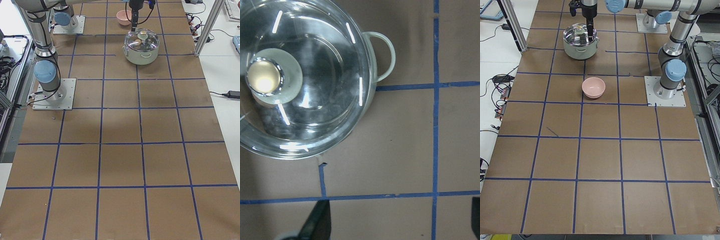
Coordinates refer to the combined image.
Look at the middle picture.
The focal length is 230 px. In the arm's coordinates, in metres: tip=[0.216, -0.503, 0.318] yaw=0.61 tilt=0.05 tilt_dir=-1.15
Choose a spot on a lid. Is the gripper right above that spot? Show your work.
Lid: at (296, 79)
Spot straight below the gripper: (389, 123)
Error right in the picture ≈ -0.117 m
Error up in the picture ≈ 0.089 m
Picture right, in the arm's axes = (cos(yaw), sin(yaw)) = (cos(0.61), sin(0.61)) = (0.820, 0.573)
Picture up, in the arm's axes = (-sin(yaw), cos(yaw)) = (-0.573, 0.820)
Move = error right × picture right + error up × picture up = -0.117 × (0.820, 0.573) + 0.089 × (-0.573, 0.820) = (-0.147, 0.006) m
Goal = tip + move = (0.216, -0.503) + (-0.147, 0.006) = (0.069, -0.497) m
Distance to move = √((-0.147)² + 0.006²) = 0.147 m
Lined up (within 0.02 m)? 0.147 ≥ 0.02, so no
